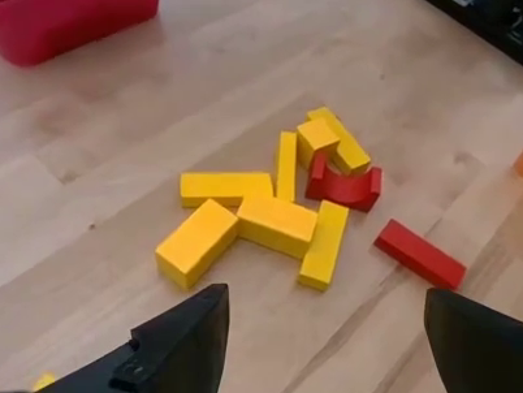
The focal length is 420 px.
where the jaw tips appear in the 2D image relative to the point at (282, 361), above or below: Above
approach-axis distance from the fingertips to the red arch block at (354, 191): 26.9 cm
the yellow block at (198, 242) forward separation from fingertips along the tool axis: 18.8 cm
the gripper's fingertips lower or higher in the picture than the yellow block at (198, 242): Lower
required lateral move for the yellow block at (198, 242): Left
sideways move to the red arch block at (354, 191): Right: 4.9 cm
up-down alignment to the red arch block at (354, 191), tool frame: Down: 3.6 cm
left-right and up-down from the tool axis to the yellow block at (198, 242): Left: 7.5 cm and down: 5.3 cm
